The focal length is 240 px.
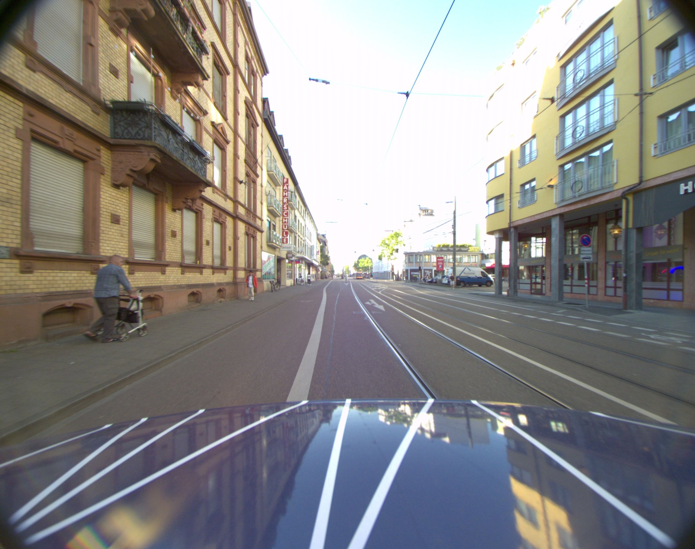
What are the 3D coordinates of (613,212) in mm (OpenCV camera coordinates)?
(14199, -3463, 13114)

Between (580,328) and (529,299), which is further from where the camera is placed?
(529,299)

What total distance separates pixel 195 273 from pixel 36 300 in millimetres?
5150

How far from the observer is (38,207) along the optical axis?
15.7ft

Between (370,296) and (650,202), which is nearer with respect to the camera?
(650,202)

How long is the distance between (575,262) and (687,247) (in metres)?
5.06

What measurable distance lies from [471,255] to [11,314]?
192 feet

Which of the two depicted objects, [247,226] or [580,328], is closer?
[580,328]

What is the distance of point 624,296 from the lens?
10396 millimetres

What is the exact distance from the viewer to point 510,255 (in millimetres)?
17456

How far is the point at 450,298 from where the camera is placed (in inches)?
725

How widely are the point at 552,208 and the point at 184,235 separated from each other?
1867 centimetres

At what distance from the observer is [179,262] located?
8.75m

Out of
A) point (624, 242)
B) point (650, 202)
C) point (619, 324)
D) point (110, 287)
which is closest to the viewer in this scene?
point (110, 287)

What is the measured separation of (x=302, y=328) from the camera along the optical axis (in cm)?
777

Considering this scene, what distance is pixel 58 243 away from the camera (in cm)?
512

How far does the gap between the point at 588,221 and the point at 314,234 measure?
49.1 meters

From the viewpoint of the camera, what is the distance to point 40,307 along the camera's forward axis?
4.61 metres

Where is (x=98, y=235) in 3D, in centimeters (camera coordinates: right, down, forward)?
(-594, -98, 578)

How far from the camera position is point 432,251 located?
5832cm

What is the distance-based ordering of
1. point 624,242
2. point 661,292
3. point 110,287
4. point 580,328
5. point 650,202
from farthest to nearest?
point 661,292 → point 624,242 → point 650,202 → point 580,328 → point 110,287

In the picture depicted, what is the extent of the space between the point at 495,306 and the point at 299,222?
94.4ft

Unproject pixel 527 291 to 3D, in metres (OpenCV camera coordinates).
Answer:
(14.33, 1.15, 19.58)
